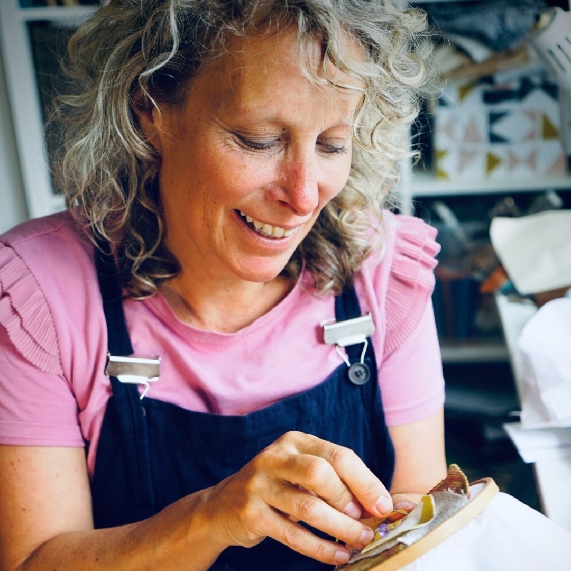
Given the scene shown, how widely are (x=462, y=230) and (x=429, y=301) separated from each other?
126cm

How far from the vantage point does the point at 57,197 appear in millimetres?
2305

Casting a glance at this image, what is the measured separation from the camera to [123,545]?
93 cm

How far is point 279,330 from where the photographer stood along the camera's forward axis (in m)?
1.14

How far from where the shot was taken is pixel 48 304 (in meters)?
1.03

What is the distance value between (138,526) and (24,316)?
0.35 meters

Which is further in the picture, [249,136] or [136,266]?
[136,266]

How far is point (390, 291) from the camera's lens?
46.2 inches

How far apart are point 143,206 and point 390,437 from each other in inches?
22.6

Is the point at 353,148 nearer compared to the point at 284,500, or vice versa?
the point at 284,500

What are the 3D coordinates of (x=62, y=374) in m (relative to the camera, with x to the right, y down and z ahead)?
(-0.35, 0.14, 1.03)

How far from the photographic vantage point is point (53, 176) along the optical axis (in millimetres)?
1199

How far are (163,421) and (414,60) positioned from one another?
70 cm

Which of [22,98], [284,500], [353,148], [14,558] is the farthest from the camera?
[22,98]

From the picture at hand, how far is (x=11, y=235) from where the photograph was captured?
1089 mm

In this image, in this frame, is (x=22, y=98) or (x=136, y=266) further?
(x=22, y=98)

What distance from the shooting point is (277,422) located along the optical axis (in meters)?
1.08

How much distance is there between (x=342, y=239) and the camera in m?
1.18

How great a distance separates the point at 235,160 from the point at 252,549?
0.62 meters

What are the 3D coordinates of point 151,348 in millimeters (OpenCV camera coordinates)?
(-221, 104, 1096)

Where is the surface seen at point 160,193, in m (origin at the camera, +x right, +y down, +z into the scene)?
(-0.21, -0.15, 1.10)

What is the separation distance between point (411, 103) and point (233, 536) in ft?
2.33

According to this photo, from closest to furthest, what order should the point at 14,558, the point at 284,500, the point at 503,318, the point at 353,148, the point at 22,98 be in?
the point at 284,500 → the point at 14,558 → the point at 353,148 → the point at 503,318 → the point at 22,98
